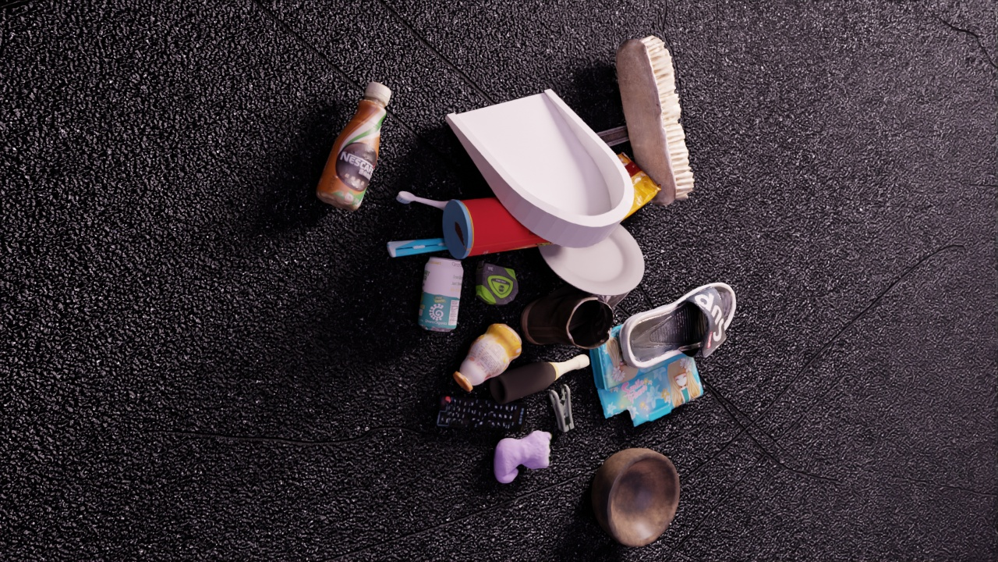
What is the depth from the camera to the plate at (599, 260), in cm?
109.8
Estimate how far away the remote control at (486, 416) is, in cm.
108.3
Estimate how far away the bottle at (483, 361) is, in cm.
105.3
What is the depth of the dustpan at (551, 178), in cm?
99.8
